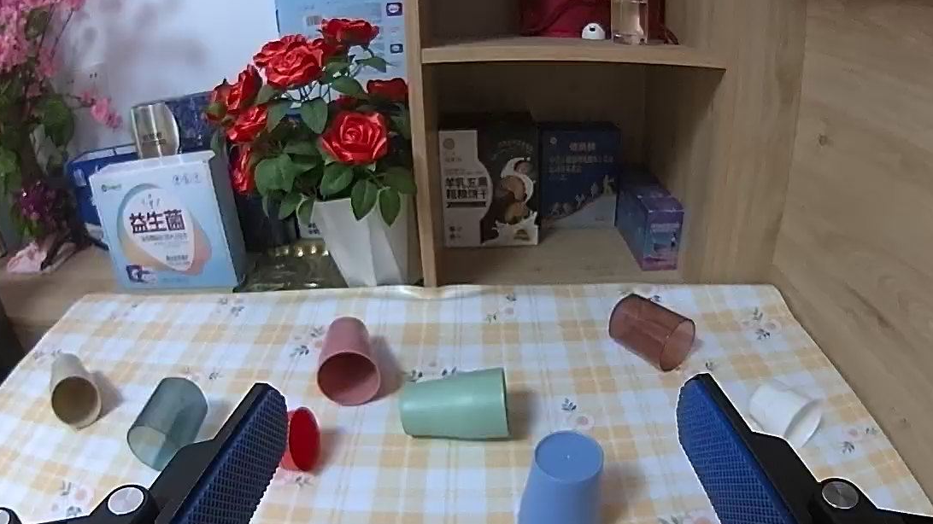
[request] If this photo were turned upside down, would the blue cup @ x=561, y=497 show up to the left or right of the pink cup @ x=350, y=360?
[reply] left
[request] For someone standing in front of the camera and facing it, is the white cup @ x=786, y=411 to their left or right?
[reply] left
[request] Name the side of the pink cup @ x=350, y=360 where the blue cup @ x=561, y=497 is, right or left.
[reply] right
[request] Someone meant to say 'the right one' of the white cup @ x=786, y=411 and the beige cup @ x=77, y=388, as the camera sees them, but said 'the left one' by mistake. Which did they intend, the beige cup @ x=77, y=388 or the white cup @ x=786, y=411?
[reply] the white cup
[request] Subtracting the camera distance of the brown cup @ x=651, y=334 from that of the blue cup @ x=561, y=497, is the result positive or negative?
[reply] negative
[request] Poking the beige cup @ x=77, y=388 so it drifts toward the green cup @ x=457, y=405: left or right side, as the camera sees it?
[reply] left
